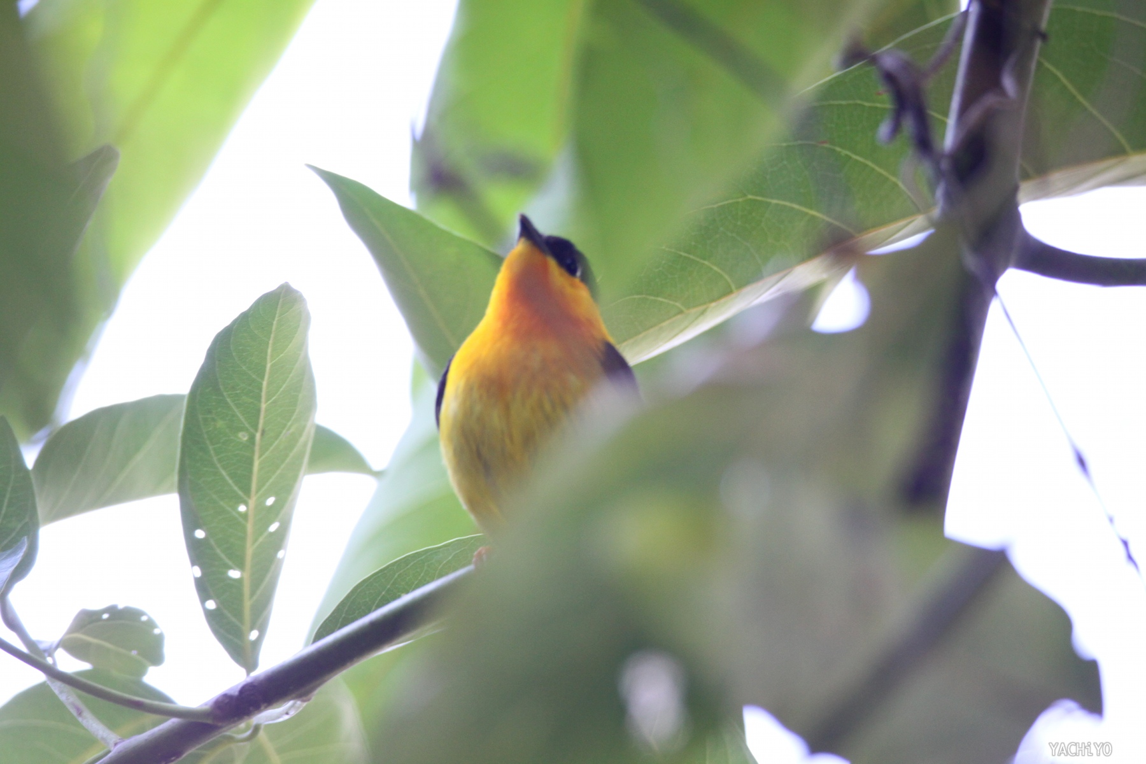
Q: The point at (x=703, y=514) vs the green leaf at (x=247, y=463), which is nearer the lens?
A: The point at (x=703, y=514) is in front.
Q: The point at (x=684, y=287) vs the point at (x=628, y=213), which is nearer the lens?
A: The point at (x=628, y=213) is in front.
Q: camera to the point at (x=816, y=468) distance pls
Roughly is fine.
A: Estimated at 14 centimeters.
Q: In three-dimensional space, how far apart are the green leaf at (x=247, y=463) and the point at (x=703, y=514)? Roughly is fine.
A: That's roughly 16 centimeters.
